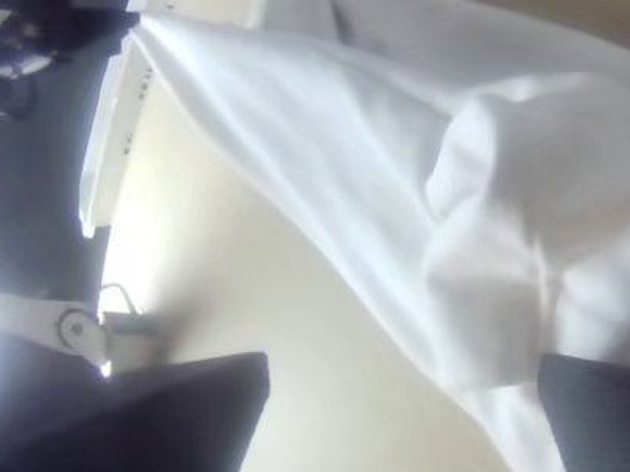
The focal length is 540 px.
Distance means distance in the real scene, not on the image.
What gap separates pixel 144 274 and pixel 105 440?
24.04 inches

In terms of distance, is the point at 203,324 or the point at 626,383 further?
the point at 203,324

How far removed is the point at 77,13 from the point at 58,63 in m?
0.053

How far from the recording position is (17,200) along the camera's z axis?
135.6 centimetres

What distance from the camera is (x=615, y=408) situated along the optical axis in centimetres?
7.3

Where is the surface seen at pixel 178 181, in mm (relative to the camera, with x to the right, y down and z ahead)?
(-154, -60, 586)

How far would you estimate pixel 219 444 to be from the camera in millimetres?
95

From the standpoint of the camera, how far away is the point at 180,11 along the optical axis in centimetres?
71.0

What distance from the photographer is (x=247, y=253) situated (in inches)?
17.19

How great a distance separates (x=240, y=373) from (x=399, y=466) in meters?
0.209

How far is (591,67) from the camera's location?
20.9 centimetres

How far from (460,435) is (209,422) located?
192mm

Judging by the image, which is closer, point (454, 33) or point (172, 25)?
point (454, 33)

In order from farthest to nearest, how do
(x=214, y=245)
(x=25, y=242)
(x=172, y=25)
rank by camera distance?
(x=25, y=242) > (x=214, y=245) > (x=172, y=25)

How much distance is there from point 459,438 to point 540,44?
202 millimetres

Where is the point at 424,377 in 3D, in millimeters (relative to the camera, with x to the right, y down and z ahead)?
(56, 75, 271)

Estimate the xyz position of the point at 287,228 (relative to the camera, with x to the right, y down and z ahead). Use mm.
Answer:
(-20, -6, 392)

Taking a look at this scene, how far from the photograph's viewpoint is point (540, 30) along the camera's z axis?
23.5 cm

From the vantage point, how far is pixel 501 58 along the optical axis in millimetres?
253

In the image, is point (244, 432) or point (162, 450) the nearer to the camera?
point (162, 450)

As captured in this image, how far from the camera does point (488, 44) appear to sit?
26.1 cm

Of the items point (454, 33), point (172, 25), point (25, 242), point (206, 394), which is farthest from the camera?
point (25, 242)
